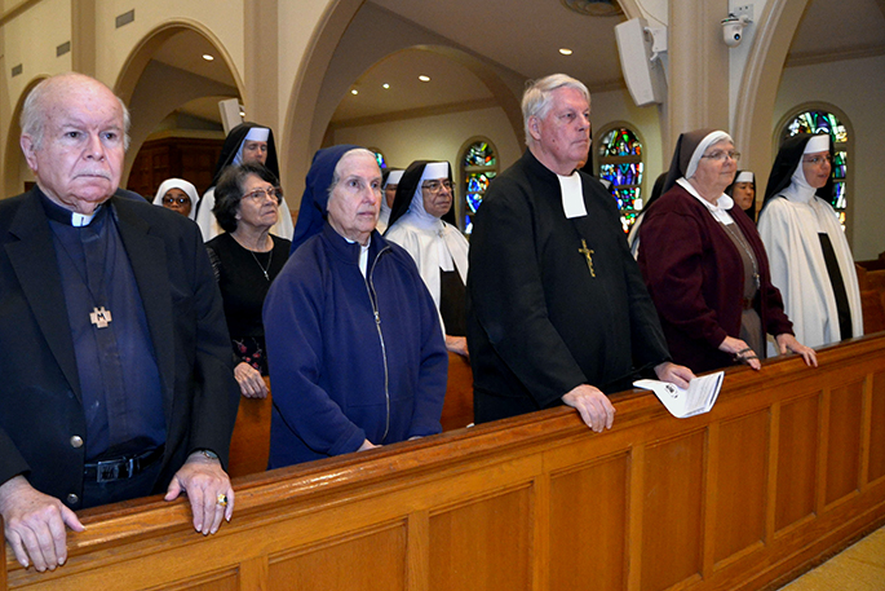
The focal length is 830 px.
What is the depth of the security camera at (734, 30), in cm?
588.7
